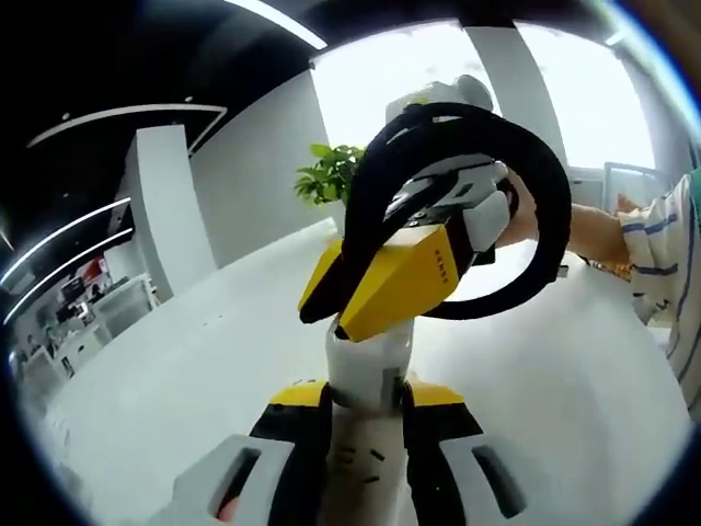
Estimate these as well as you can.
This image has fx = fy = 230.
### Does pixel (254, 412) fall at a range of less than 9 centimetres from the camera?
No.

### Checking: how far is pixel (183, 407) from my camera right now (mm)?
160

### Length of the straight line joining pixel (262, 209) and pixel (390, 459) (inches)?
116.2

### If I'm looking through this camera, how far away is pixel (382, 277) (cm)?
7.8

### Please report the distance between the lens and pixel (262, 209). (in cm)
261.6

